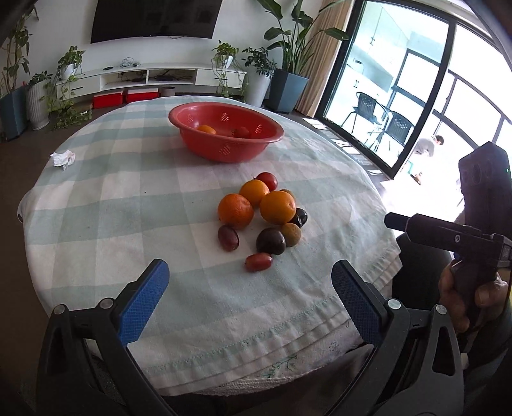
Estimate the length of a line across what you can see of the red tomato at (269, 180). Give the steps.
True size ≈ 3.0 cm
Opposite edges: (260, 173), (277, 187)
Apparent size = √((277 - 260)² + (187 - 173)²) = 22 px
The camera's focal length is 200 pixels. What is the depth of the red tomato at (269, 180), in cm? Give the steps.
Distance = focal length × true size / apparent size = 200 × 3.0 / 22 = 27.3 cm
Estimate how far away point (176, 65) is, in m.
1.549
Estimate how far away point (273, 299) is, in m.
0.165
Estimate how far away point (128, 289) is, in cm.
7.2
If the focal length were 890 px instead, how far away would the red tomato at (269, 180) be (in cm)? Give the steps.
Distance = focal length × true size / apparent size = 890 × 3.0 / 22 = 121.4 cm
